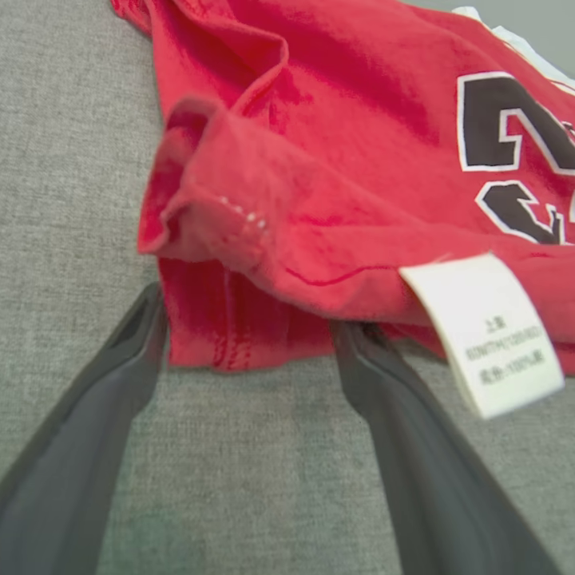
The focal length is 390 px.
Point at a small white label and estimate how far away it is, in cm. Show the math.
Location: (501, 354)
Endpoints: (452, 261), (526, 404)
Size in the image = sqrt((526 - 452)^2 + (404 - 261)^2) = 161 px
Real size ≈ 3.1 cm
Distance from the camera = focal length * real size / size in the image = 390 * 3.1 / 161 = 7.5 cm
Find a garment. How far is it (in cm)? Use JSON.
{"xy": [377, 148], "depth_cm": 16.9}
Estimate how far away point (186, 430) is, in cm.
10.1
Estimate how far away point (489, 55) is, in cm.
19.2
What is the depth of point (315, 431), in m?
0.111
